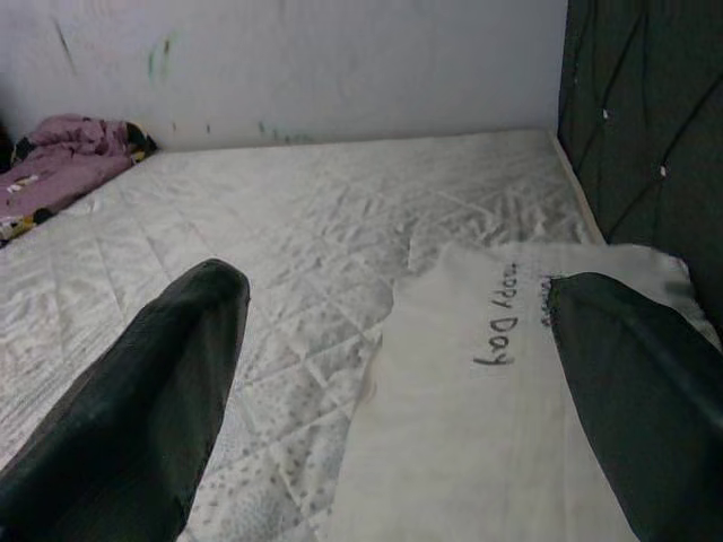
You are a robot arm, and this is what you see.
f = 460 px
Give me the depth of the point at (685, 270). In inches, please. Round it.
=> about 17 inches
What's the depth of the point at (493, 426) in this frame in inches? Round it.
=> about 12 inches
depth from camera for the point at (498, 162)
In inches, please. Round it.
=> about 40 inches
So how far is the point at (498, 162) from the point at (228, 252) in inches? Round it.
=> about 24 inches
